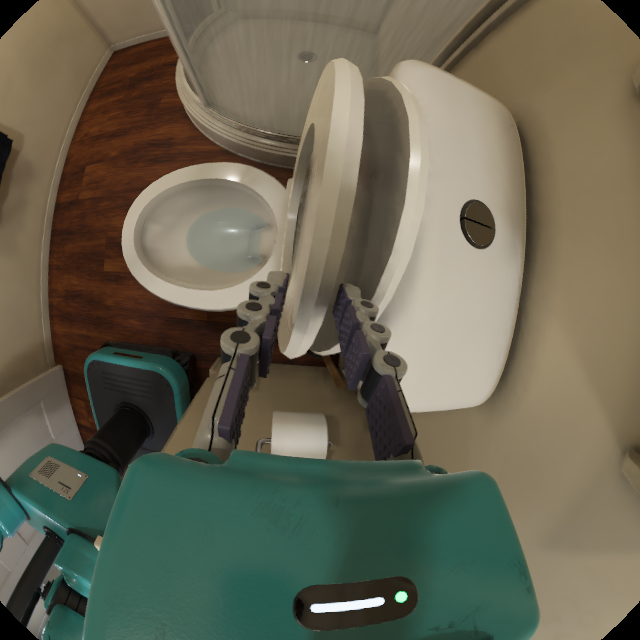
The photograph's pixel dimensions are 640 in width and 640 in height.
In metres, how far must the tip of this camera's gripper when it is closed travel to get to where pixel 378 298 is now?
0.041

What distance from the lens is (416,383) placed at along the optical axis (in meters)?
0.224

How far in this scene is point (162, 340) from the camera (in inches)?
37.87

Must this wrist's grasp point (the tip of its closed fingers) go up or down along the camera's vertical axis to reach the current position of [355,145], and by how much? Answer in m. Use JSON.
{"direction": "up", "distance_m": 0.078}

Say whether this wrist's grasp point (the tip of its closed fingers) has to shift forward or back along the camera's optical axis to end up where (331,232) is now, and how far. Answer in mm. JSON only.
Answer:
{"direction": "back", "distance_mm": 31}

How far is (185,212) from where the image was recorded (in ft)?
2.003

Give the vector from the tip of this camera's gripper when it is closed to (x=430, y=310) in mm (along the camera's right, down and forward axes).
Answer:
(102, -1, 63)

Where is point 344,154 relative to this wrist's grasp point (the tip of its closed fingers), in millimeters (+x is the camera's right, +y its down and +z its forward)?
(16, -71, -46)

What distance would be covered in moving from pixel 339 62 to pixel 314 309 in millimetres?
172

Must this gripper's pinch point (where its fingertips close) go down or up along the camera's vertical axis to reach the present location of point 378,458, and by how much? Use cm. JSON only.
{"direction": "down", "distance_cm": 5.7}

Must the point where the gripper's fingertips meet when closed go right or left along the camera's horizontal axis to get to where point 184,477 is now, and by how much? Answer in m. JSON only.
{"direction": "left", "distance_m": 0.018}

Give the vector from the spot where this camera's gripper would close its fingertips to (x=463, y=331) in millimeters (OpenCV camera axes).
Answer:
(143, 18, 72)

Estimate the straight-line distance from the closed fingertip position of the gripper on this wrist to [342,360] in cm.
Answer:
89.9

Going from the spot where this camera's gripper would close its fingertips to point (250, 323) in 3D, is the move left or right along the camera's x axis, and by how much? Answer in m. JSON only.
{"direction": "left", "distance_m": 0.024}

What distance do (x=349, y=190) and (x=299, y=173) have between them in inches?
12.83

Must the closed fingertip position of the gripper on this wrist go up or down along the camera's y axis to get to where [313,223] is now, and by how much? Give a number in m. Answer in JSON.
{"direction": "up", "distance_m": 0.041}

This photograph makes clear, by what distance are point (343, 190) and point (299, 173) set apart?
1.074 ft

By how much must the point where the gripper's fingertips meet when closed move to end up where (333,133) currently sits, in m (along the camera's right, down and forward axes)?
(0.011, -0.083, -0.048)

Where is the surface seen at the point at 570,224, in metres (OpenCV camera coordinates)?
(0.262, -0.100, 0.163)

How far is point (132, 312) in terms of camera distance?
918 mm
